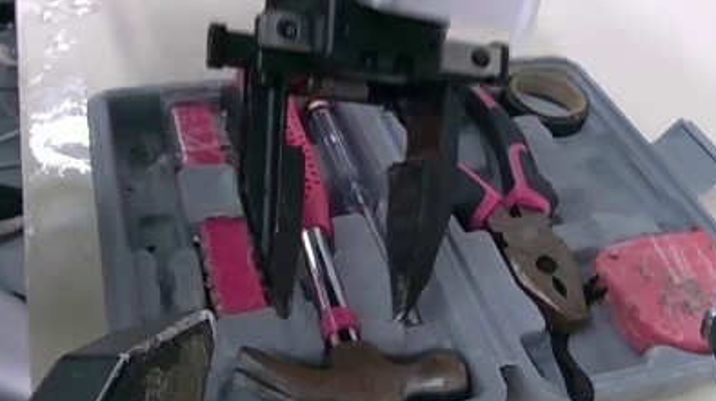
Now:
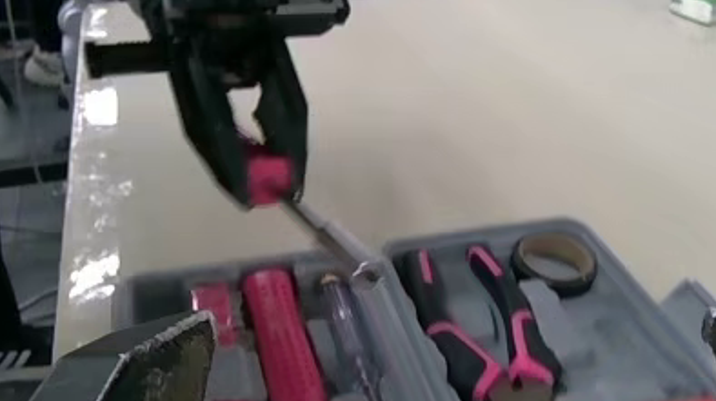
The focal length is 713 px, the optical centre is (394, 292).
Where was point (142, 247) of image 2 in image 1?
[110, 70]
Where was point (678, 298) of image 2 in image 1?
[672, 137]
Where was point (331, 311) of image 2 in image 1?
[322, 136]
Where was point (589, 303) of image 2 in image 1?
[581, 142]
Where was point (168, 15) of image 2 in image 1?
moved
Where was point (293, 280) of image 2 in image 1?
hidden
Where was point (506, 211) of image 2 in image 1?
hidden
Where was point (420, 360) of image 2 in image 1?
hidden
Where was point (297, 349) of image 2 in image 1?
hidden
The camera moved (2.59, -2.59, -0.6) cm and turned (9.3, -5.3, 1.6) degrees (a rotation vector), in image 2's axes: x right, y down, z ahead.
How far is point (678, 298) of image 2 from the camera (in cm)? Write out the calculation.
Match in image 1: (672, 137)
Lens distortion: small
With the camera's turn undone = (672, 137) rotated by (-9.3, 5.3, -1.6) degrees = (741, 243)
Disparity in x = 741 - 678 = 63 px
Pixels from centre = 741 - 394 = 347 px
Depth = (focal length · move right - pixels from centre · move ahead) / disparity = (713 · 2.59 - 347 · (-0.6)) / 63 = (1846.67 - (-208.2)) / 63 = 2054.87 / 63 = 32.6 cm
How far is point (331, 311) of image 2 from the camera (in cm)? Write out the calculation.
Match in image 1: (322, 136)
Lens distortion: small
With the camera's turn undone = (322, 136) rotated by (-9.3, 5.3, -1.6) degrees = (387, 256)
Disparity in x = 387 - 331 = 56 px
Pixels from centre = 387 - 394 = -7 px
Depth = (focal length · move right - pixels from centre · move ahead) / disparity = (713 · 2.59 - (-7) · (-0.6)) / 56 = (1846.67 - 4.2) / 56 = 1842.47 / 56 = 32.9 cm
